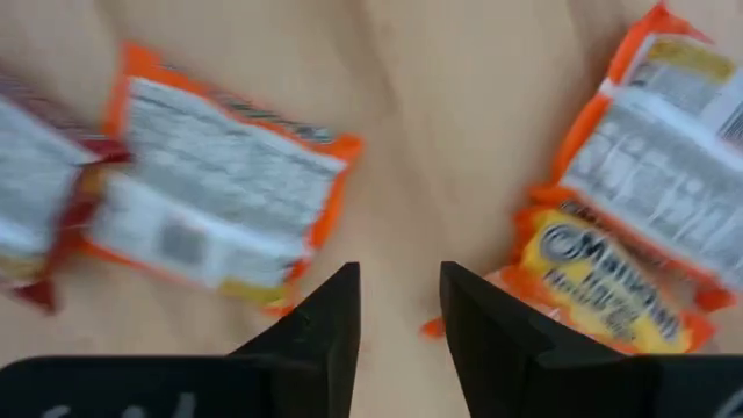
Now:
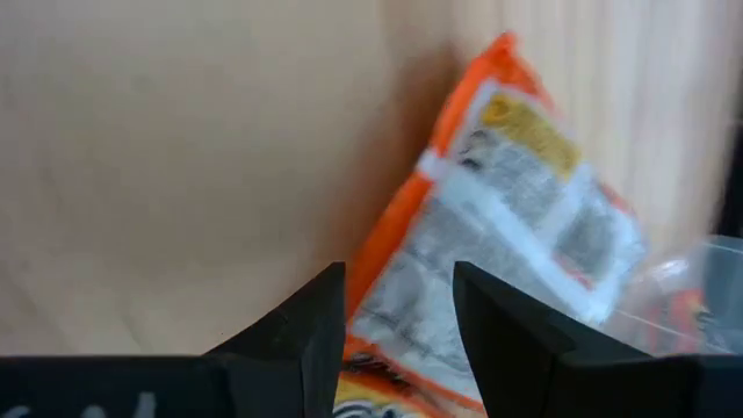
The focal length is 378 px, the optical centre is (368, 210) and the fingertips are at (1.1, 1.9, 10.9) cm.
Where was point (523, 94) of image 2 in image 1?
[678, 36]
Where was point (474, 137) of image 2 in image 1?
[640, 67]
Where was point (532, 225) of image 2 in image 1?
[694, 115]
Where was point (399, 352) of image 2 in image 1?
[592, 193]
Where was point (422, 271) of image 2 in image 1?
[607, 144]
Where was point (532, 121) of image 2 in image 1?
[686, 51]
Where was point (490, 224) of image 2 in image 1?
[656, 116]
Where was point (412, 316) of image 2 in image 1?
[602, 172]
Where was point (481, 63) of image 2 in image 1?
[642, 23]
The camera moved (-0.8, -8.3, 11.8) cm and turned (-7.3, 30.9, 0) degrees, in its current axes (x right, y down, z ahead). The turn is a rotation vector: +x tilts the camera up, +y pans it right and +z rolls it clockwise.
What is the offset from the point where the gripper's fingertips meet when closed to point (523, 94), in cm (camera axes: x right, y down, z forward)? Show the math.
In image 1: (678, 36)
Lens distortion: small
Corrected for the turn = (678, 36) rotated by (7.3, -30.9, 0) degrees = (432, 22)
Parallax in x = 432 - 523 = -91 px
Pixels from centre = 432 - 368 = 64 px
Depth = (focal length * move right - pixels from centre * move ahead) / parallax = (378 * (-0.8) - 64 * 11.8) / (-91) = (-302.4 - 755.2) / (-91) = -1057.6 / (-91) = 11.6 cm
Right of the camera = (x - centre x) * depth / focal length = (523 - 368) * 11.6 / 378 = 4.8 cm
Down from the camera = (y - centre y) * depth / focal length = (94 - 210) * 11.6 / 378 = -3.6 cm
From the fingertips = (right, down, depth) - fingertips = (4.8, -3.6, 11.6) - (1.1, 1.9, 10.9) = (3.7, -5.5, 0.7) cm
Between the fingers? no
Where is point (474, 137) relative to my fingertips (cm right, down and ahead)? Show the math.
In image 1: (640, 67)
Lens distortion: small
Corrected for the turn = (640, 67) rotated by (7.3, -30.9, 0) degrees = (406, 42)
Parallax in y = 42 - 137 = -95 px
Pixels from centre = 42 - 210 = -168 px
Depth = (focal length * move down - pixels from centre * move ahead) / parallax = (378 * (-8.3) - (-168) * 11.8) / (-95) = (-3137.4 - (-1982.4)) / (-95) = -1155 / (-95) = 12.2 cm
Right of the camera = (x - centre x) * depth / focal length = (474 - 368) * 12.2 / 378 = 3.4 cm
Down from the camera = (y - centre y) * depth / focal length = (137 - 210) * 12.2 / 378 = -2.4 cm
From the fingertips = (right, down, depth) - fingertips = (3.4, -2.4, 12.2) - (1.1, 1.9, 10.9) = (2.3, -4.3, 1.3) cm
Between the fingers? no
